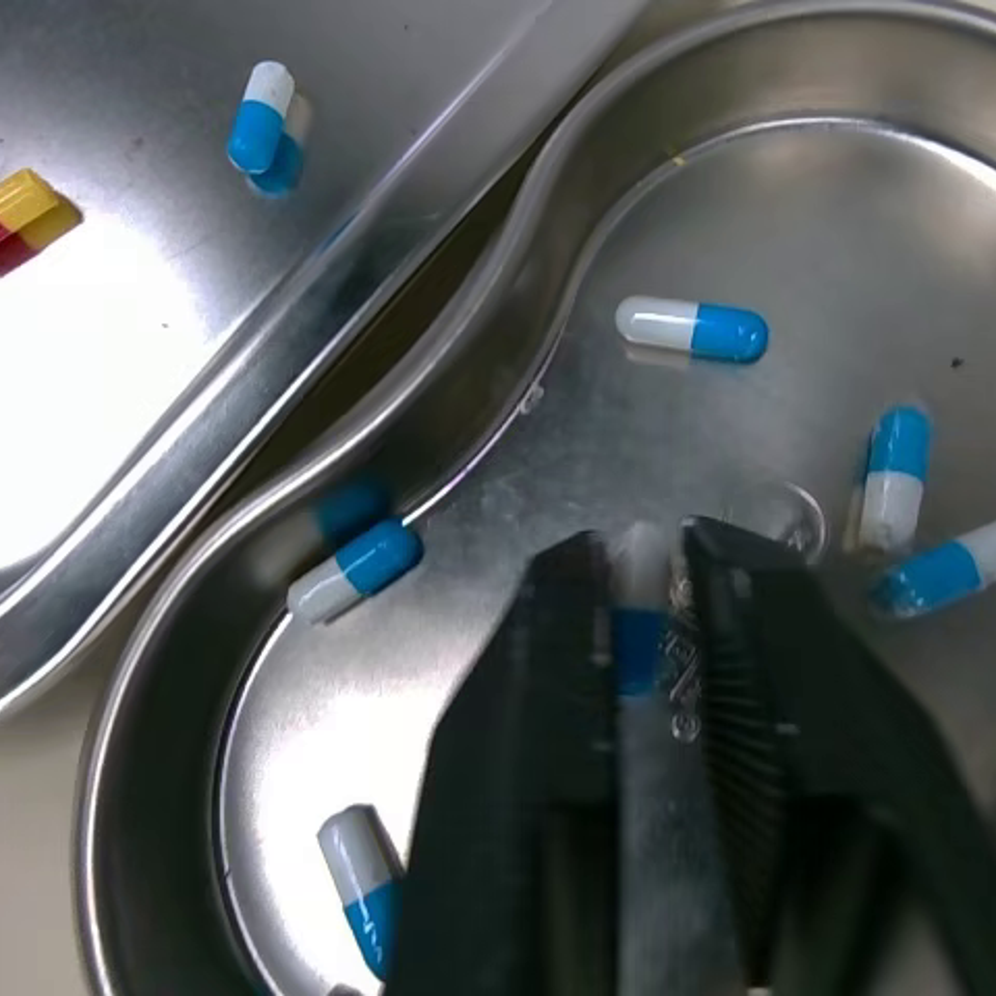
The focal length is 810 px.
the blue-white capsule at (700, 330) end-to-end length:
2 centimeters
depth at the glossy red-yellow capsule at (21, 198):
14 centimeters
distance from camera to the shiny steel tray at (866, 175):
12 centimeters
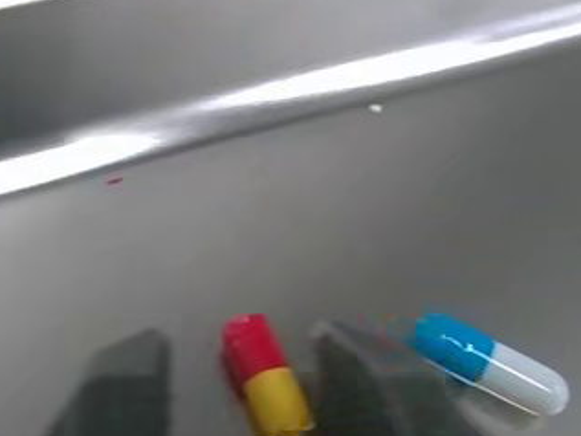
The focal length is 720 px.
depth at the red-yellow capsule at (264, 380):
10 centimeters
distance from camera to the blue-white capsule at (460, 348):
10 centimeters
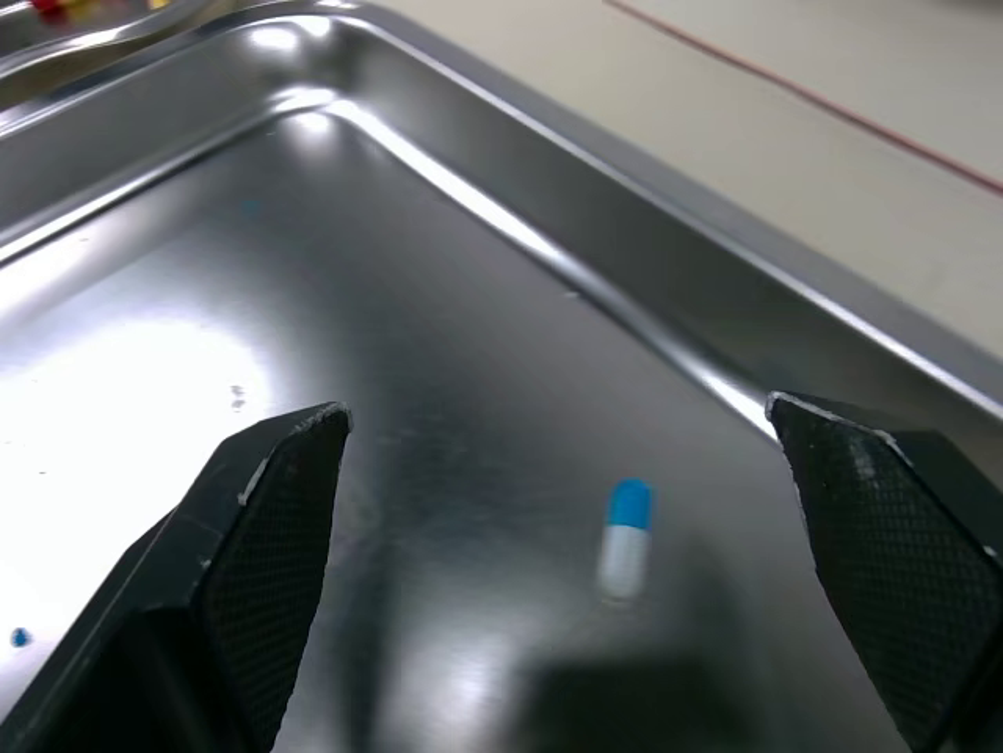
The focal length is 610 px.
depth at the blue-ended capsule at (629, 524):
12 centimeters
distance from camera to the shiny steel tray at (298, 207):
18 centimeters
